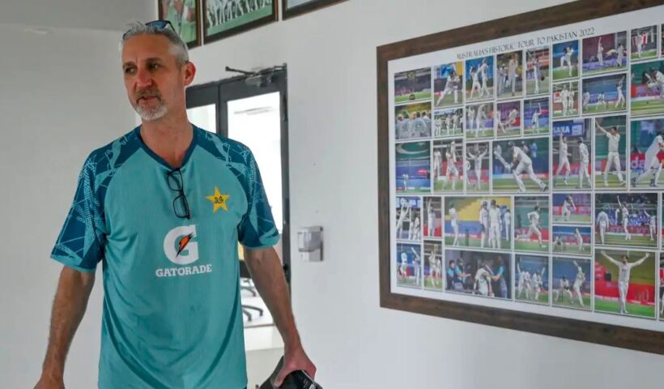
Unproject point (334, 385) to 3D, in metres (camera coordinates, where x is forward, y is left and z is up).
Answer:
(2.68, -0.01, -0.73)

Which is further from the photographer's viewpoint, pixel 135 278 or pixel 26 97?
pixel 26 97

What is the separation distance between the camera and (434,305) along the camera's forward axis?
226 cm

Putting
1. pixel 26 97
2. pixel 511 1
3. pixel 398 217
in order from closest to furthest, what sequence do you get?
pixel 511 1 → pixel 398 217 → pixel 26 97

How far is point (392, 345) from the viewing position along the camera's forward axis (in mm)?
2424

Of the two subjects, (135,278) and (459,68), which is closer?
(135,278)

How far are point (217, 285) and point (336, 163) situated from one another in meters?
1.09

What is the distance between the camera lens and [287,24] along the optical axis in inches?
114

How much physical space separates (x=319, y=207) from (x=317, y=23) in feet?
2.33

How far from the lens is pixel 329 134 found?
267cm

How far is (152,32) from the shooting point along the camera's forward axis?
163 cm

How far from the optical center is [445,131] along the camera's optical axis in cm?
221

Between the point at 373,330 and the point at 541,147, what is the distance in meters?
0.93

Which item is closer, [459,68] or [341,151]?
[459,68]

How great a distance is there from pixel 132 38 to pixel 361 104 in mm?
1062

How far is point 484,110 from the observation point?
82.5 inches

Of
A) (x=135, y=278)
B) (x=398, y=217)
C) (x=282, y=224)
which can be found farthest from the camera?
(x=282, y=224)

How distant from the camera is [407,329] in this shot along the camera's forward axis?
93.0 inches

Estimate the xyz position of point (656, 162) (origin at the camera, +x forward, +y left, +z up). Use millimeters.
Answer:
(1701, -785, 77)

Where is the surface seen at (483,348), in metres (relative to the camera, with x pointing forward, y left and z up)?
(2.12, -0.46, -0.46)

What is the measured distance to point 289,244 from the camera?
9.62 feet

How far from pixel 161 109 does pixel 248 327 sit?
2639mm

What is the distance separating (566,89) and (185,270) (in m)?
1.10
